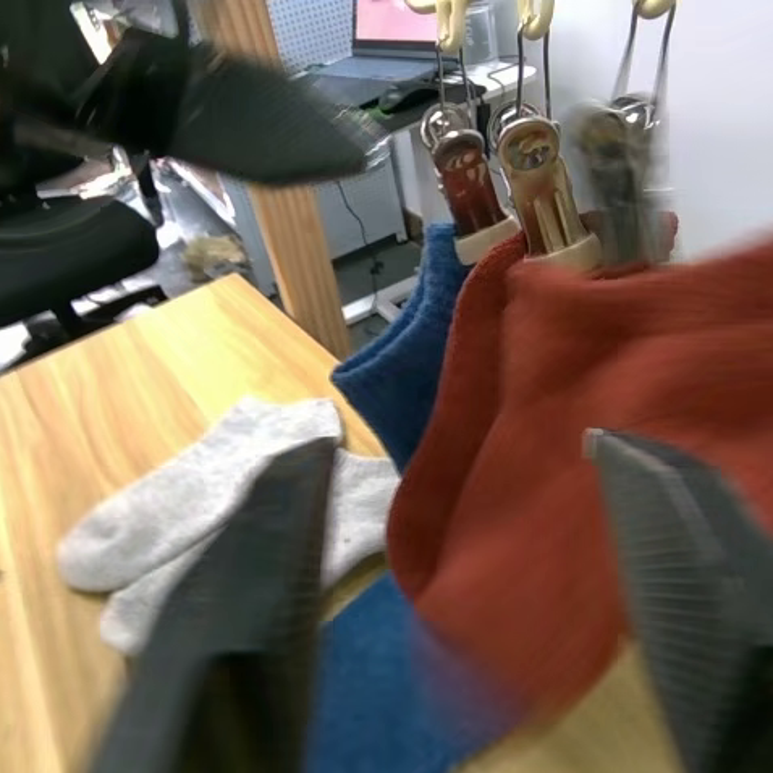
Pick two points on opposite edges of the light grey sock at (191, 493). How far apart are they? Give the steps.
Real size: about 20.8 cm
Endpoints: (69, 583), (318, 400)
Size in pixels = sqrt((318 - 69)^2 + (583 - 400)^2) = 309 px
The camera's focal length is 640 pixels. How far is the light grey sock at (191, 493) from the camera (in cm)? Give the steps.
Distance from the camera = focal length * real size / size in pixels = 640 * 20.8 / 309 = 43.1 cm
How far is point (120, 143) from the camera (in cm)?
16.4
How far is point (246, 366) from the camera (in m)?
0.57
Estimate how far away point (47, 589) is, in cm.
40.4
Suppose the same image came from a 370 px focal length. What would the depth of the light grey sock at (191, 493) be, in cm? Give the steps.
Distance from the camera = focal length * real size / size in pixels = 370 * 20.8 / 309 = 24.9 cm
